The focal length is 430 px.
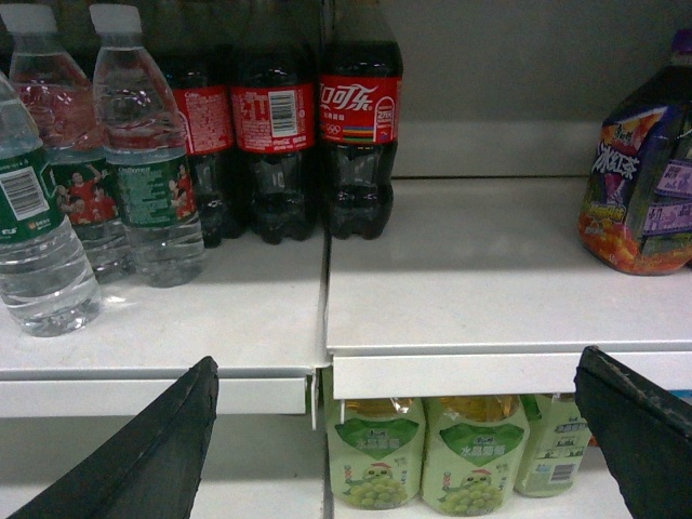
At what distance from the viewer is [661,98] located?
1.108 feet

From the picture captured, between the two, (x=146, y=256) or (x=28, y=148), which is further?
(x=146, y=256)

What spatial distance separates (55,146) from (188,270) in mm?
141

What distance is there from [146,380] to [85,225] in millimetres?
156

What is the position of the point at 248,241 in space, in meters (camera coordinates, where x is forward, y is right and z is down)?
(0.463, -0.114, -0.031)

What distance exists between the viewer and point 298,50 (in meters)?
0.387

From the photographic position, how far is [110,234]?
38.4cm

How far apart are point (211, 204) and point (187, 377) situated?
1.219ft

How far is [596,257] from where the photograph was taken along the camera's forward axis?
0.421 meters

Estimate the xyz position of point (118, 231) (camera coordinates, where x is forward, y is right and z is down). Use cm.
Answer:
(38.7, -21.2, -3.5)

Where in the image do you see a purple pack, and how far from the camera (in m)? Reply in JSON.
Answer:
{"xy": [642, 172], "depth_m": 0.352}

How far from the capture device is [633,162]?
1.175ft

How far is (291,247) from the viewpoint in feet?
1.494

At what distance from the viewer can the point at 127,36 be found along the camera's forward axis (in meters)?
0.316

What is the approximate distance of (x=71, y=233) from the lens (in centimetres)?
32.8

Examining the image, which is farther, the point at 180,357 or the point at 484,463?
the point at 484,463

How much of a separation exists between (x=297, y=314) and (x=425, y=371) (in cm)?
11.7

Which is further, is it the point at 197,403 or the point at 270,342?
the point at 270,342
